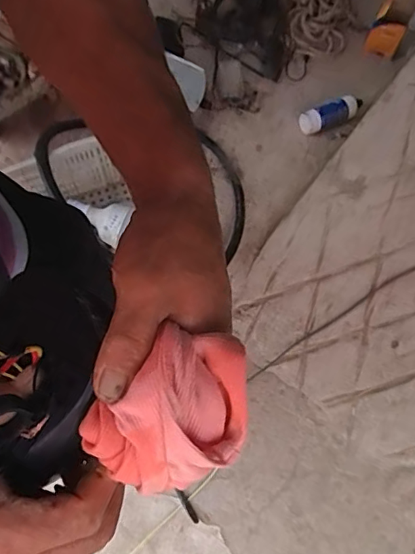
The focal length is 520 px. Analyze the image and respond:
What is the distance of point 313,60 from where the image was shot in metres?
1.658

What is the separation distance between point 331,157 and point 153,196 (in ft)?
4.175

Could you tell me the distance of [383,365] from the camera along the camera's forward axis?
53.66 inches

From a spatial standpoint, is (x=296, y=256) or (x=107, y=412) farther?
(x=296, y=256)

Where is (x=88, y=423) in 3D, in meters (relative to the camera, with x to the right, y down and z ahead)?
(-0.060, 0.073, 0.249)

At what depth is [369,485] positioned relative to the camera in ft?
4.227

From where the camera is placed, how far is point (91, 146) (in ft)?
4.092

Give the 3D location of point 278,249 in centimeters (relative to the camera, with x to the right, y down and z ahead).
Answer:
(18.3, -6.7, 138.4)

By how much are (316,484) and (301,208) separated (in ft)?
2.373

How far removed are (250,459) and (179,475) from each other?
3.703 feet

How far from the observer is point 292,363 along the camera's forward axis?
4.477ft

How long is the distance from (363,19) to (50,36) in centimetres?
157.5

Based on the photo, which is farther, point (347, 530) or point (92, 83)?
point (347, 530)

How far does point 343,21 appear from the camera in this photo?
66.11 inches

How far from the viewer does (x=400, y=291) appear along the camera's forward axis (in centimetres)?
139.7

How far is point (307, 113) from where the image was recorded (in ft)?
5.123

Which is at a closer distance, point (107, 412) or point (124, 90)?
point (107, 412)

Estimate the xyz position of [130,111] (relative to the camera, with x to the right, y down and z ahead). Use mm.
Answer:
(-46, -97, 316)

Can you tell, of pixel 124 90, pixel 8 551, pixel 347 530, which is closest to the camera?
pixel 8 551

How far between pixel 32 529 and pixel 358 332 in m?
1.237

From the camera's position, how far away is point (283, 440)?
4.341 ft

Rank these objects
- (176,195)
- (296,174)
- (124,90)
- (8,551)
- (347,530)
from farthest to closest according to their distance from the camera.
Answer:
(296,174)
(347,530)
(124,90)
(176,195)
(8,551)

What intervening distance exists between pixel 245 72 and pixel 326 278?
0.682m
